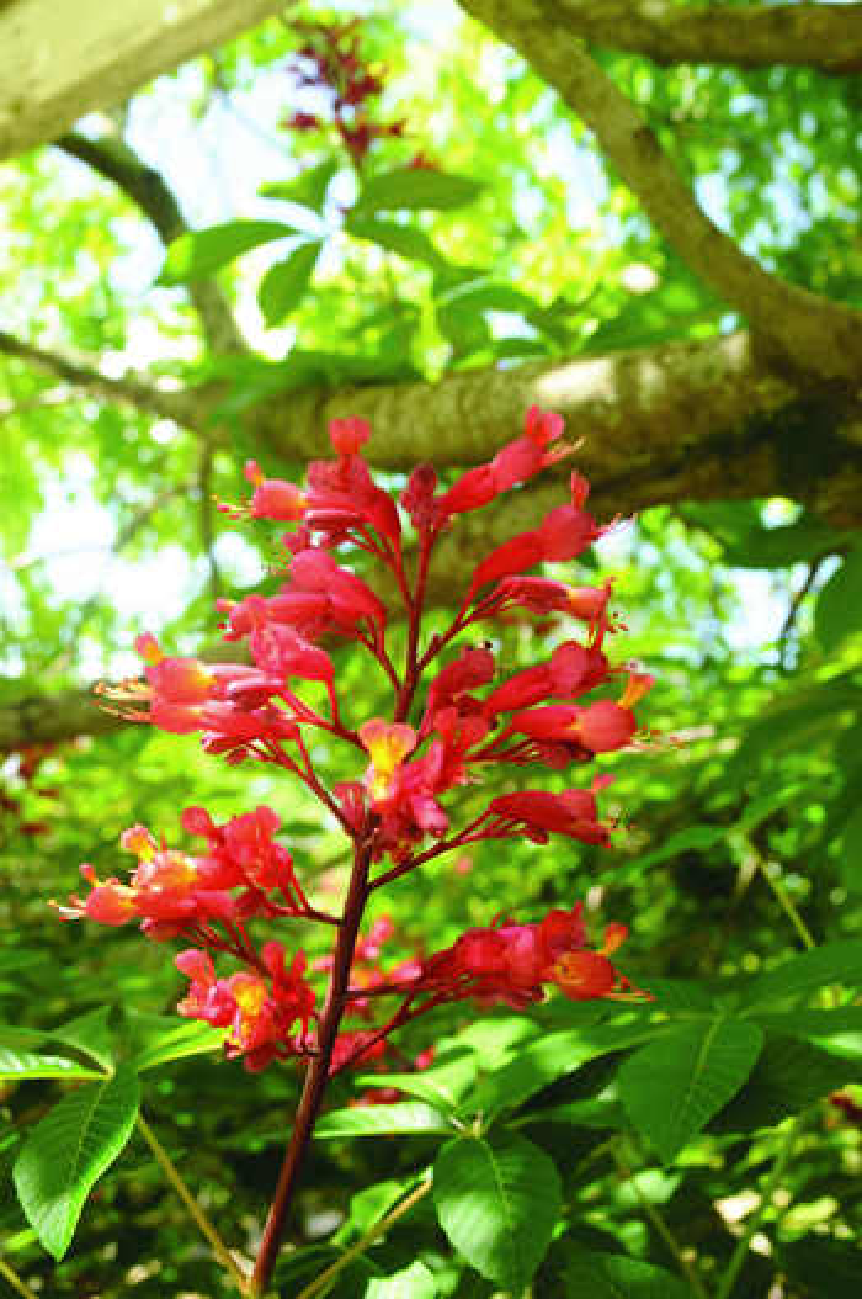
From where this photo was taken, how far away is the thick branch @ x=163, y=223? It's 123.4 centimetres away.
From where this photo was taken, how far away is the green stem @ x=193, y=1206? It's 38.6 centimetres away.
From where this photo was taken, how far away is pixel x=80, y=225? It's 179.7 centimetres away.
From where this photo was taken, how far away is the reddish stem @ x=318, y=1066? It's 35.7 centimetres away.
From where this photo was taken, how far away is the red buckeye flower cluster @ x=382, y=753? It's 35.6 centimetres away.
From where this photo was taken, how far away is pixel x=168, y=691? It's 38.3 centimetres away.
